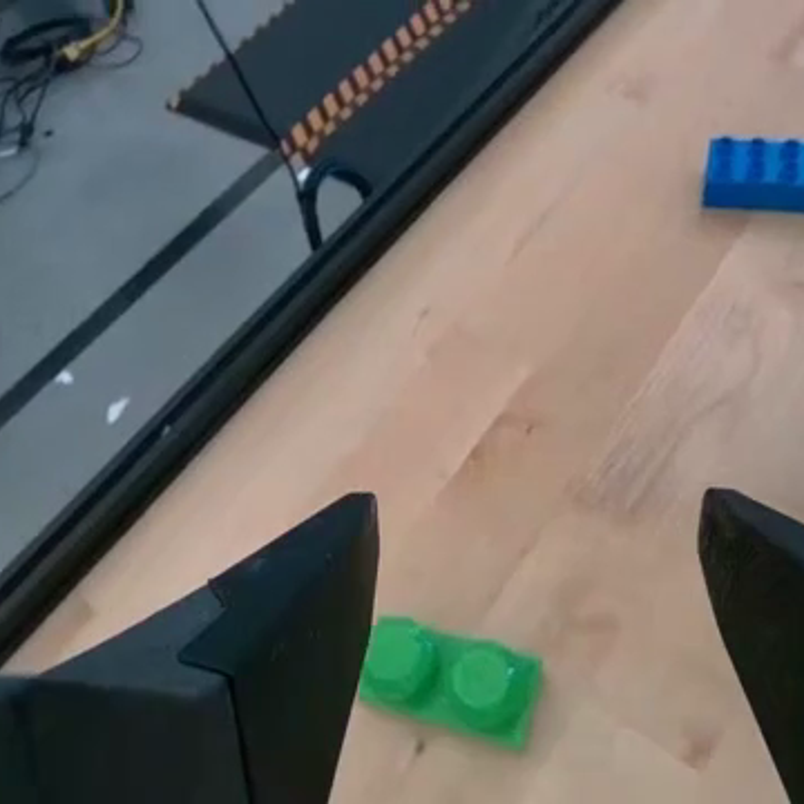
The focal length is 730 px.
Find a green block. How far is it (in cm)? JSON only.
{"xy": [458, 682], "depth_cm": 23.4}
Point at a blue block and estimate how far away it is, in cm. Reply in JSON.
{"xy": [767, 175], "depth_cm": 35.8}
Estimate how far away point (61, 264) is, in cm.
169.4
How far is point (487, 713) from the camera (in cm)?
23.2
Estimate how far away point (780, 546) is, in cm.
8.4
